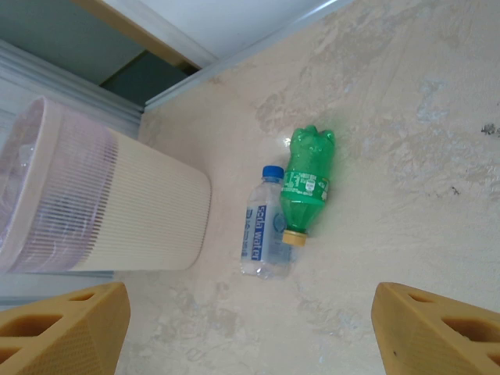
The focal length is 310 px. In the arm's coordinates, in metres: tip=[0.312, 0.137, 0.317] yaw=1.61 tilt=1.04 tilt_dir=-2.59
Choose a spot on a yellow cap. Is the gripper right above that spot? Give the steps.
Yellow cap: pixel (295, 238)
Where the gripper would land: (447, 304)
Gap right in the image ~ -0.149 m
Gap up in the image ~ 0.081 m
Image right, in the arm's axes = (cos(yaw), sin(yaw)) = (cos(1.61), sin(1.61)) = (-0.039, 0.999)
Image up, in the arm's axes = (-sin(yaw), cos(yaw)) = (-0.999, -0.039)
Move = gap right * image right + gap up * image up = -0.149 * (-0.039, 0.999) + 0.081 * (-0.999, -0.039) = (-0.075, -0.152) m
Goal = tip + move = (0.312, 0.137) + (-0.075, -0.152) = (0.237, -0.015) m
Distance to move = sqrt((-0.075)**2 + (-0.152)**2) = 0.169 m
Lined up (within 0.02 m)? 0.169 >= 0.02, so no
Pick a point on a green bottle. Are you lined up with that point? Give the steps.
Green bottle: pixel (305, 191)
Where the gripper would land: (447, 304)
Gap right in the image ~ -0.121 m
Gap up in the image ~ 0.136 m
Image right, in the arm's axes = (cos(yaw), sin(yaw)) = (cos(1.61), sin(1.61)) = (-0.039, 0.999)
Image up, in the arm's axes = (-sin(yaw), cos(yaw)) = (-0.999, -0.039)
Move = gap right * image right + gap up * image up = -0.121 * (-0.039, 0.999) + 0.136 * (-0.999, -0.039) = (-0.131, -0.126) m
Goal = tip + move = (0.312, 0.137) + (-0.131, -0.126) = (0.181, 0.011) m
Distance to move = sqrt((-0.131)**2 + (-0.126)**2) = 0.182 m
Lined up (within 0.02 m)? 0.182 >= 0.02, so no
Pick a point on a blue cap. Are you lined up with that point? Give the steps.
Blue cap: pixel (271, 171)
Where the gripper would land: (447, 304)
Gap right in the image ~ -0.182 m
Gap up in the image ~ 0.185 m
Image right, in the arm's axes = (cos(yaw), sin(yaw)) = (cos(1.61), sin(1.61)) = (-0.039, 0.999)
Image up, in the arm's axes = (-sin(yaw), cos(yaw)) = (-0.999, -0.039)
Move = gap right * image right + gap up * image up = -0.182 * (-0.039, 0.999) + 0.185 * (-0.999, -0.039) = (-0.178, -0.189) m
Goal = tip + move = (0.312, 0.137) + (-0.178, -0.189) = (0.134, -0.052) m
Distance to move = sqrt((-0.178)**2 + (-0.189)**2) = 0.260 m
Lined up (within 0.02 m)? 0.260 >= 0.02, so no
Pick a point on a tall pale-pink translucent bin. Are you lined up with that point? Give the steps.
Tall pale-pink translucent bin: pixel (94, 201)
Where the gripper would land: (447, 304)
Gap right in the image ~ -0.366 m
Gap up in the image ~ 0.136 m
Image right, in the arm's axes = (cos(yaw), sin(yaw)) = (cos(1.61), sin(1.61)) = (-0.039, 0.999)
Image up, in the arm's axes = (-sin(yaw), cos(yaw)) = (-0.999, -0.039)
Move = gap right * image right + gap up * image up = -0.366 * (-0.039, 0.999) + 0.136 * (-0.999, -0.039) = (-0.122, -0.371) m
Goal = tip + move = (0.312, 0.137) + (-0.122, -0.371) = (0.190, -0.234) m
Distance to move = sqrt((-0.122)**2 + (-0.371)**2) = 0.391 m
Lined up (within 0.02 m)? 0.391 >= 0.02, so no
